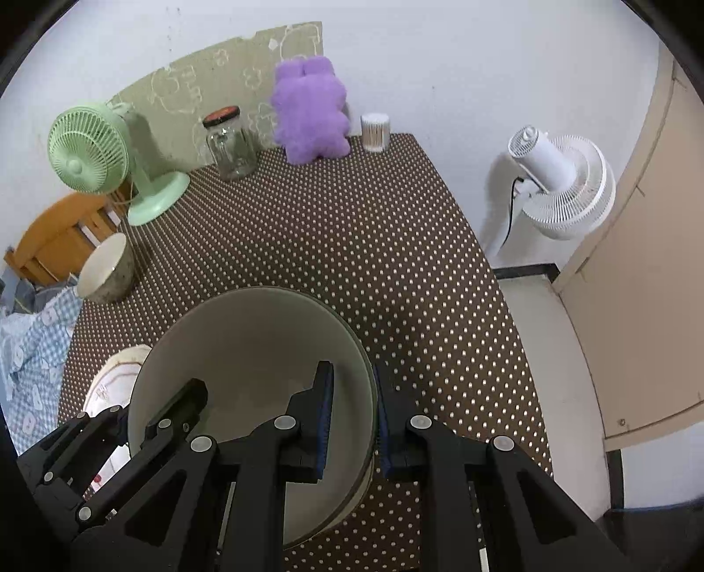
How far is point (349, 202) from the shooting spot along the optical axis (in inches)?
15.24

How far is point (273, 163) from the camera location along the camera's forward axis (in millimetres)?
473

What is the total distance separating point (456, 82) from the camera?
41.3 centimetres

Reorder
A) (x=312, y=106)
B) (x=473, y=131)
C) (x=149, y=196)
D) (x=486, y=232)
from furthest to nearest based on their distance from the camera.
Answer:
1. (x=486, y=232)
2. (x=473, y=131)
3. (x=149, y=196)
4. (x=312, y=106)

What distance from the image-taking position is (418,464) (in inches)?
2.53

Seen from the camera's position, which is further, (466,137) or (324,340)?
(466,137)

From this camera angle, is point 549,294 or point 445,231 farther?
point 549,294

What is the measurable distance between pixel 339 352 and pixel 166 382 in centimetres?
10.0

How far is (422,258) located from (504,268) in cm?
97.5

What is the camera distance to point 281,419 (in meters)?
0.077

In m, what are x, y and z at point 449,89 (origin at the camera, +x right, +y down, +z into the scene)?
(0.218, -0.466, 0.432)

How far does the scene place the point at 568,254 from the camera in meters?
0.996

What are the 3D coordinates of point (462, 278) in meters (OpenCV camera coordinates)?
(0.134, -0.027, 0.305)

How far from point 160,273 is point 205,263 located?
0.286 feet

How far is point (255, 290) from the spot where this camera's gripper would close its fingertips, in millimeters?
64

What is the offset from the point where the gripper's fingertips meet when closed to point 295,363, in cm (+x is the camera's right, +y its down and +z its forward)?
(-3.0, -0.4, 0.8)

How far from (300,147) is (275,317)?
1.347 ft

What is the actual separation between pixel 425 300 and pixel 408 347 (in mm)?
60

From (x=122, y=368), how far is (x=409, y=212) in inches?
16.61

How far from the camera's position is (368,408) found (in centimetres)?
9.5

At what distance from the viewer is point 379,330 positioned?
0.276 metres

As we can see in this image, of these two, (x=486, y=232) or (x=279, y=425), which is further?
(x=486, y=232)

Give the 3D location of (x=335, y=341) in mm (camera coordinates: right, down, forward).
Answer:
(-7, 17, 115)

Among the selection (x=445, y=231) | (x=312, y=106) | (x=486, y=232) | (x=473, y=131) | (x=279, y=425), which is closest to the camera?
(x=279, y=425)

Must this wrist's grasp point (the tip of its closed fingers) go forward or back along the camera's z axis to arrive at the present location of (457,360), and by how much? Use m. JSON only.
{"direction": "forward", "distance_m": 0.124}

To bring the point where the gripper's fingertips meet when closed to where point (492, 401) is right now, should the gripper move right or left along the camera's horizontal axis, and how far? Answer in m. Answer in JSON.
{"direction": "right", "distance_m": 0.138}

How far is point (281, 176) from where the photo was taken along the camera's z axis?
0.442 m
